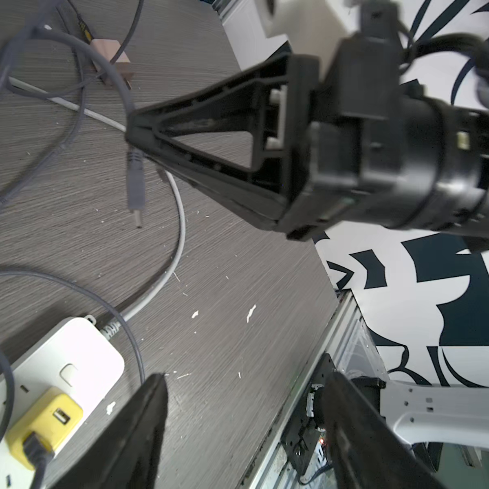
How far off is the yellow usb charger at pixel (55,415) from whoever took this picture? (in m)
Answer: 0.19
